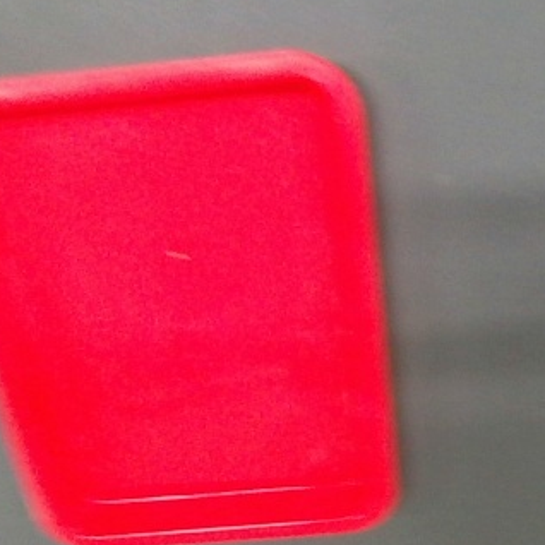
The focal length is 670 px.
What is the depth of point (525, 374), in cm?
47.5
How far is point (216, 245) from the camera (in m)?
0.436
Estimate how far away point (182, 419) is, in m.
0.489
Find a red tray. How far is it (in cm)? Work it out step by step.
Pixel: (155, 239)
Endpoints: (126, 68), (174, 543)
Span in pixels = √((174 - 126)² + (543 - 68)²) = 477 px
True span ≈ 33.6 cm
Distance = focal length · true span / span in pixels = 670 · 33.6 / 477 = 47.2 cm
